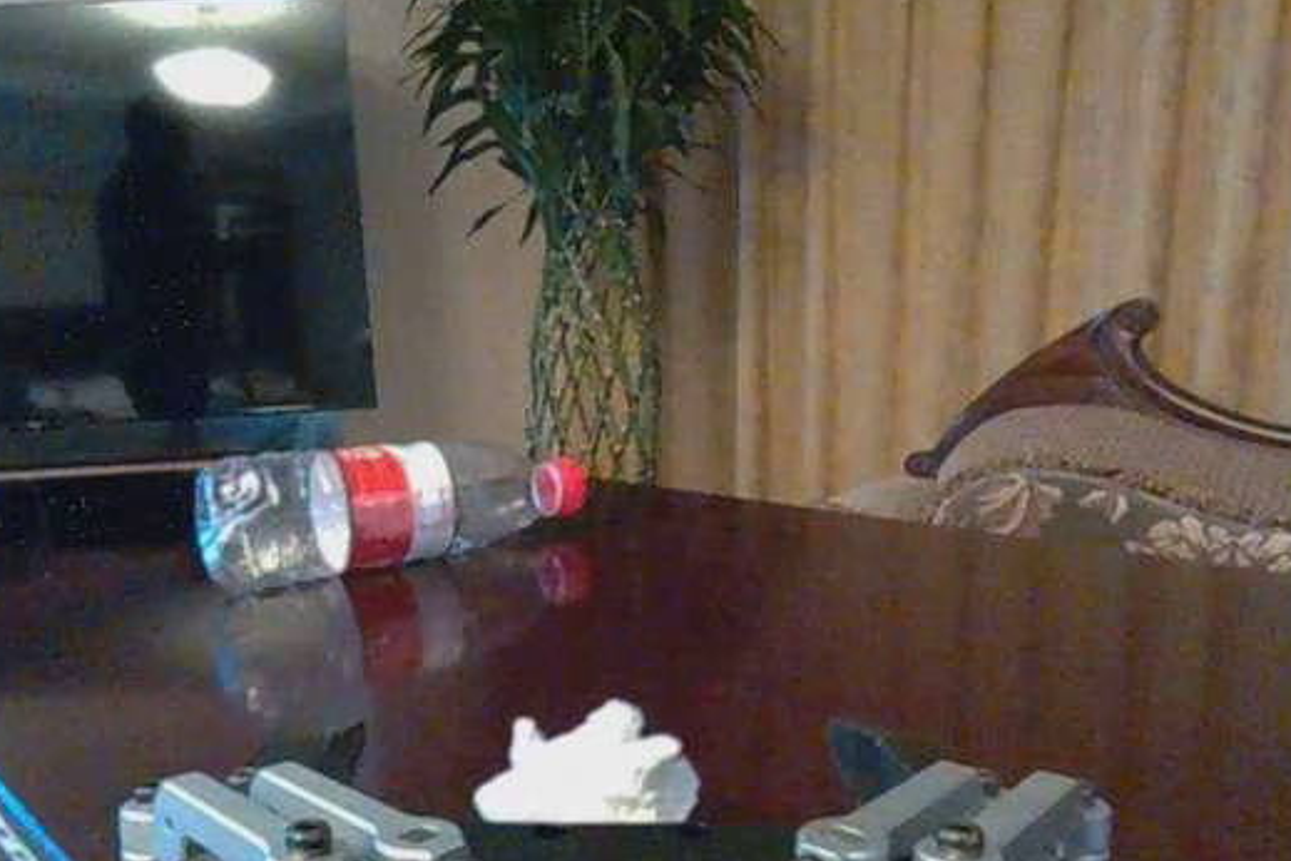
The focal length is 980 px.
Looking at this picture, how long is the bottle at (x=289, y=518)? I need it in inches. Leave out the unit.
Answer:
8.2
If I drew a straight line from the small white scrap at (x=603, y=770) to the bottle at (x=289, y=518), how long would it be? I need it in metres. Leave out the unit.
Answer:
0.297
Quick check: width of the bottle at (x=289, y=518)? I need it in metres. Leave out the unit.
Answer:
0.061
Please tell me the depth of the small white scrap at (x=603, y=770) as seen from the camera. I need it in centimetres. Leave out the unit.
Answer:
20.8
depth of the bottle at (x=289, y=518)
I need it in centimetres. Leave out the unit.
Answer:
46.7
